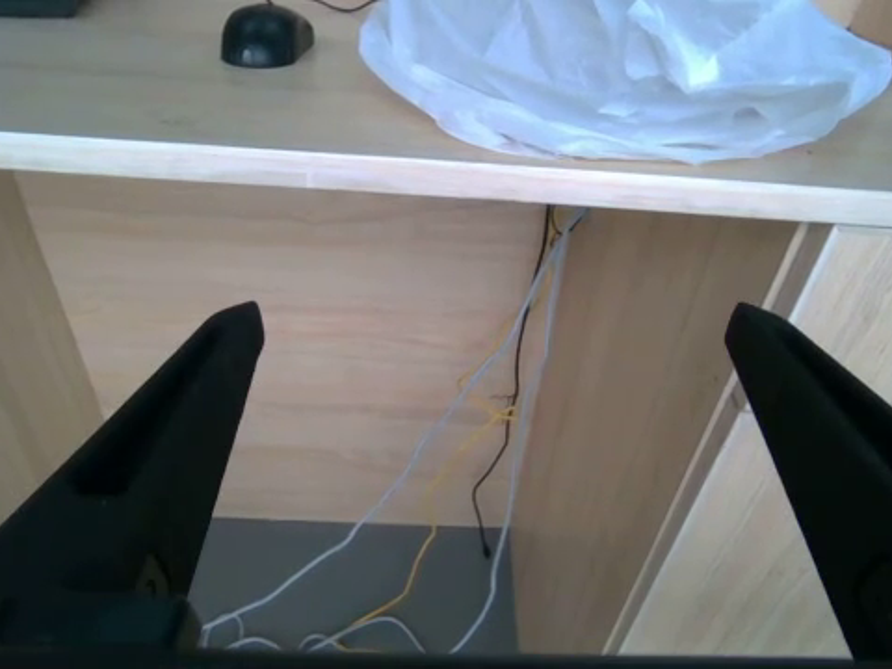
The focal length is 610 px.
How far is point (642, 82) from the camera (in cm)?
25.3
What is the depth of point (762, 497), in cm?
44.7
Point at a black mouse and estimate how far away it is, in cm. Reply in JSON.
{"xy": [266, 39], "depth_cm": 40.8}
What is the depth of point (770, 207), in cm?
29.5
